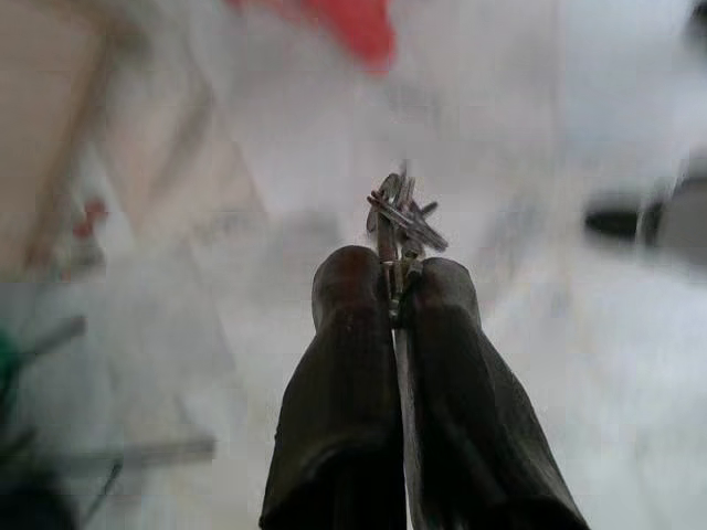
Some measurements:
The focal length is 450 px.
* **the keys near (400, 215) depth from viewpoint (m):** 0.110
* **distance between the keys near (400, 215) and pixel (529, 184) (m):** 0.636
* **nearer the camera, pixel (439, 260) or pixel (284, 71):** pixel (439, 260)
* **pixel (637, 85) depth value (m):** 0.621
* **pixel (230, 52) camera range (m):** 0.856
